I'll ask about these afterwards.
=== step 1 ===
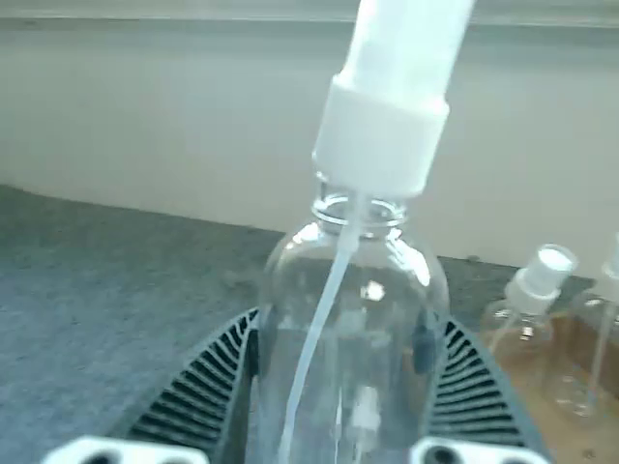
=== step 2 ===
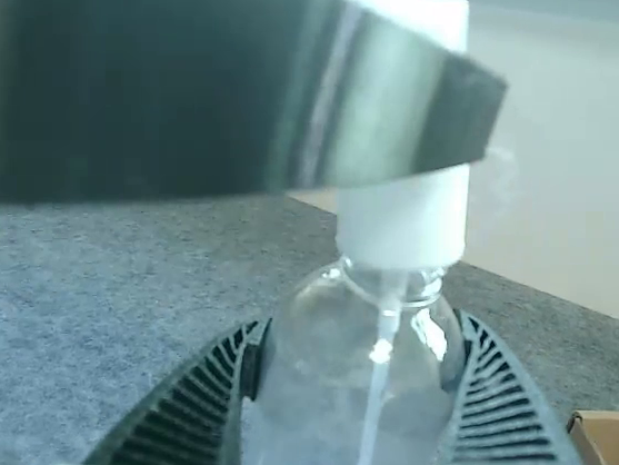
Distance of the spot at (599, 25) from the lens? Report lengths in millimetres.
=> 363 mm
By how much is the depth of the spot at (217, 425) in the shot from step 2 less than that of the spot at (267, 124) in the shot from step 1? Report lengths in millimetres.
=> 401 mm
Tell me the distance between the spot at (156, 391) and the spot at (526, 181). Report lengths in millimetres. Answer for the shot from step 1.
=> 424 mm
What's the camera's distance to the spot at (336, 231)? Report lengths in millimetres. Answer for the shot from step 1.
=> 85 mm
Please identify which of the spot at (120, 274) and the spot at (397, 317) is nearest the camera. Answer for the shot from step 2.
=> the spot at (397, 317)
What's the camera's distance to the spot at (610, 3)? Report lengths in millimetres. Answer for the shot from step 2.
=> 354 mm
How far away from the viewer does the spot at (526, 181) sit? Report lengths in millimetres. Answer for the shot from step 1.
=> 430 mm
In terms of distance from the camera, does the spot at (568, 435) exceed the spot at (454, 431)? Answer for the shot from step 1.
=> yes
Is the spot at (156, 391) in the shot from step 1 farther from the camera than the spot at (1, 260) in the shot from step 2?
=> no
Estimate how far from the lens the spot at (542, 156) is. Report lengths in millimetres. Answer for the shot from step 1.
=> 413 mm
